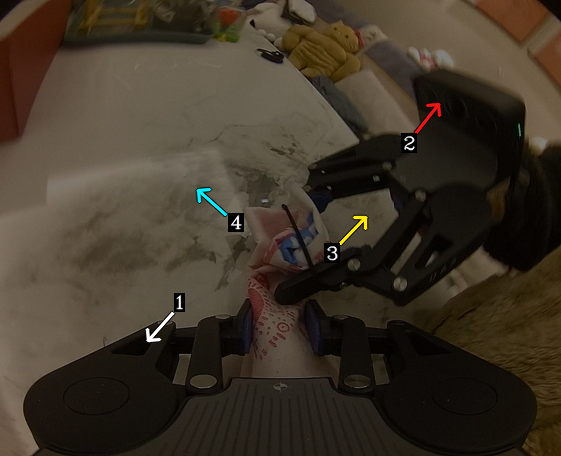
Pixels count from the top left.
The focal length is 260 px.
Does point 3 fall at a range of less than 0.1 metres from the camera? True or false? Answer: False
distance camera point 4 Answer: 0.192 metres
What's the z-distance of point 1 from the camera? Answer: 0.083 metres
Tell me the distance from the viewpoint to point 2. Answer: 0.138 metres
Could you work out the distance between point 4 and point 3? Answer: 0.178 metres
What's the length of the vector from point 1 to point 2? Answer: 0.212 metres
